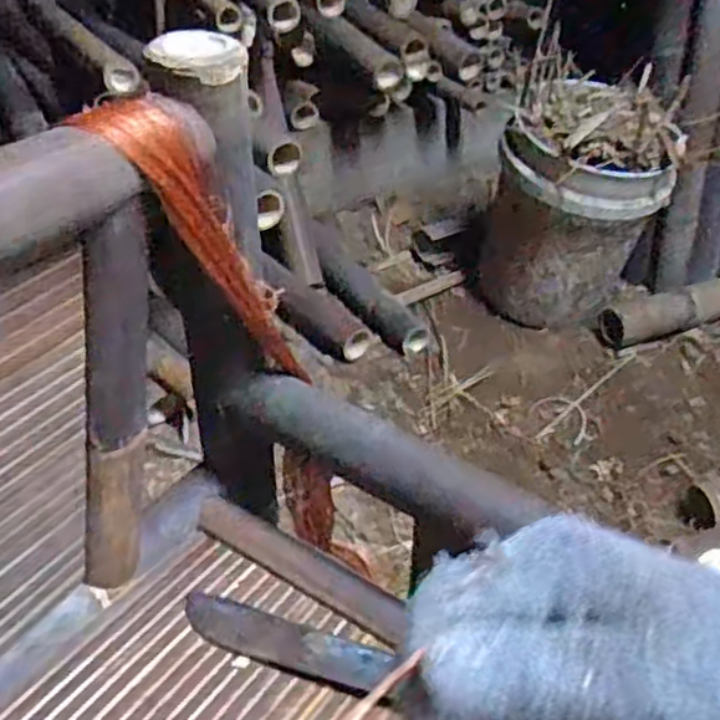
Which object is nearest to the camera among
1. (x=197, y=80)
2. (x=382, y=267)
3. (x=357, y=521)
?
(x=197, y=80)

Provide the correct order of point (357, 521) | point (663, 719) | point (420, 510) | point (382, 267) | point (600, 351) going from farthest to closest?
point (382, 267) → point (600, 351) → point (357, 521) → point (420, 510) → point (663, 719)

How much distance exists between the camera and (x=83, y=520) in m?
0.657

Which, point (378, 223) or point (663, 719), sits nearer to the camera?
point (663, 719)

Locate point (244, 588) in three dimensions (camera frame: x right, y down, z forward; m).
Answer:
(-0.096, 0.191, 0.708)

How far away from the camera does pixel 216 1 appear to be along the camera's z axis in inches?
55.61

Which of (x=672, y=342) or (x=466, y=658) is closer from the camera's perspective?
(x=466, y=658)

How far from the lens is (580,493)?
48.75 inches

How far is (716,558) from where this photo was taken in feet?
1.802

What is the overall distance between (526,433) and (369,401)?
262 millimetres

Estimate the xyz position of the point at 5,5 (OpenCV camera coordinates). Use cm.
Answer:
(-77.4, -77.5, 180.9)

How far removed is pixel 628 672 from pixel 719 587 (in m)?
0.046

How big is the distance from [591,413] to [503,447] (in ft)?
0.570

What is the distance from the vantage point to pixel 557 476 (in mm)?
1256

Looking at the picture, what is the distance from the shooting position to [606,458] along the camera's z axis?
51.12 inches

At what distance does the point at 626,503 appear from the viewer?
1234mm

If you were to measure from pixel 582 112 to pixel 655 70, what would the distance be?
0.473 ft

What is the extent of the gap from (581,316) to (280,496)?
80.5 cm

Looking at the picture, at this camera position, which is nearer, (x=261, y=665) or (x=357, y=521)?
(x=261, y=665)

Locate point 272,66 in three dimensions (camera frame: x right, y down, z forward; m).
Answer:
(-0.161, -0.544, 1.522)

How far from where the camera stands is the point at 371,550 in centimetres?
112.7

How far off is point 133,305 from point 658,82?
109.5cm

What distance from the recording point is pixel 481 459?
1.315m
